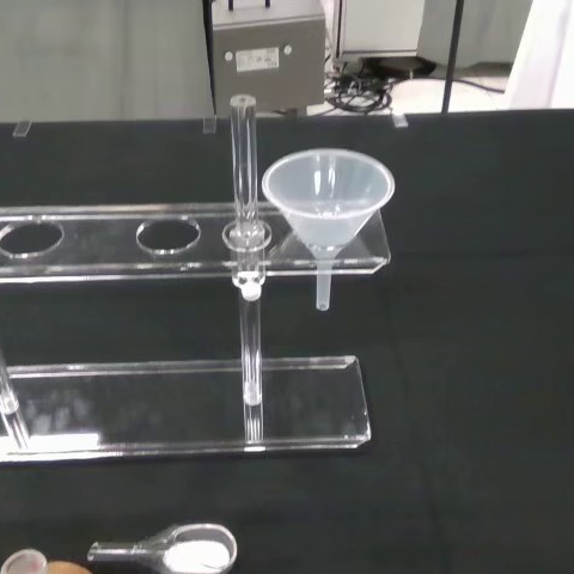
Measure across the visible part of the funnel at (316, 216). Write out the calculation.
Physical span ≈ 7.2 cm
Edge pixels: (262, 185), (355, 238)
Apparent span = sqrt((355 - 262)^2 + (238 - 185)^2) = 107 px
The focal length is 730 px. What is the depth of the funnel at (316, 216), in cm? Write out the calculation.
Distance = focal length * physical span / apparent span = 730 * 7.2 / 107 = 49.1 cm
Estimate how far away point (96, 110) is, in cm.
196.8
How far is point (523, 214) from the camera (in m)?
0.871
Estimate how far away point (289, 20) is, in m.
1.830
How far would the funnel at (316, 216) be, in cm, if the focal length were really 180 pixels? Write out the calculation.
Distance = focal length * physical span / apparent span = 180 * 7.2 / 107 = 12.1 cm
